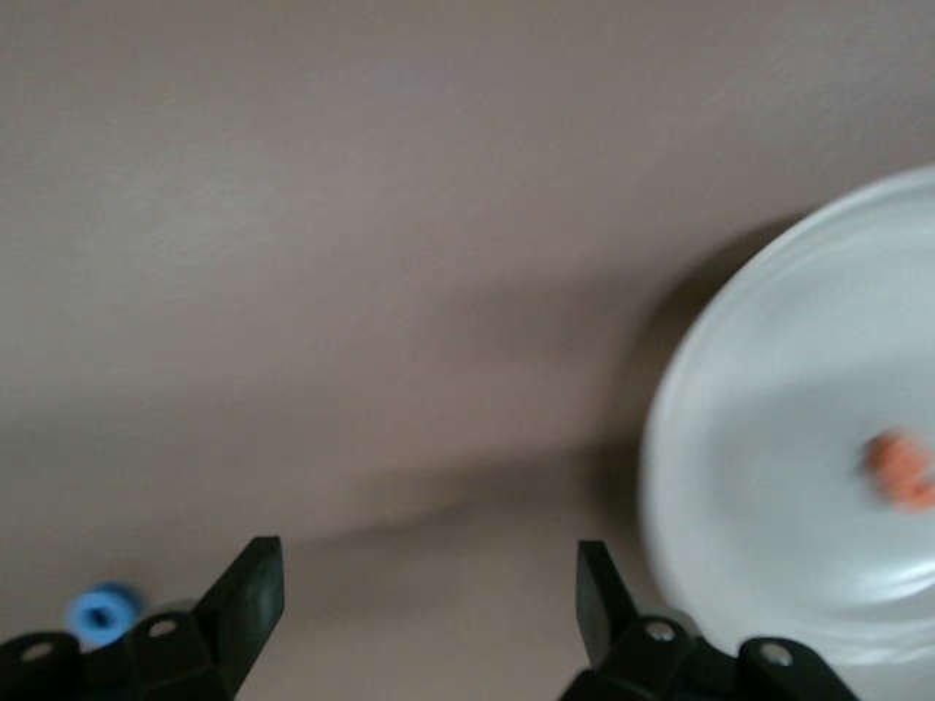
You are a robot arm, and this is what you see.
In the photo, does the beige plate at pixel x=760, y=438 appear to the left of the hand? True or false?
False
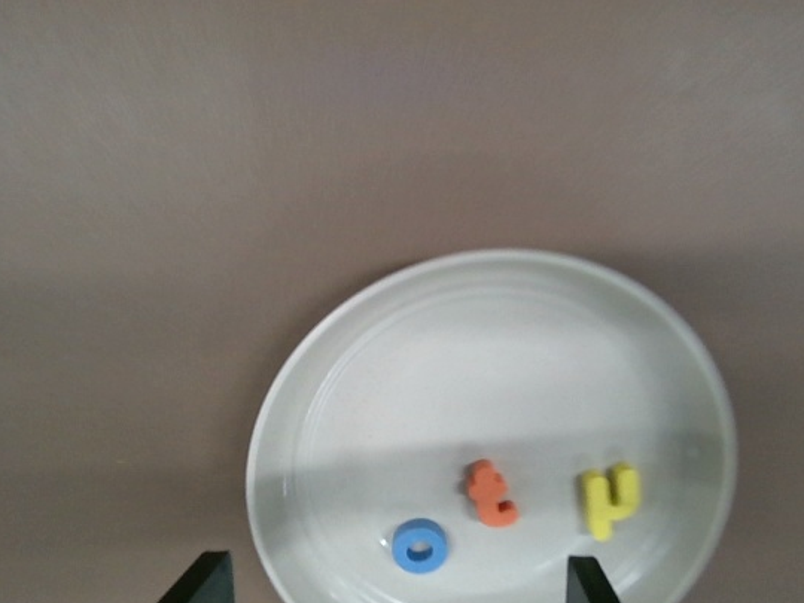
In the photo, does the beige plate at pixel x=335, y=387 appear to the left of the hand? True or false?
True
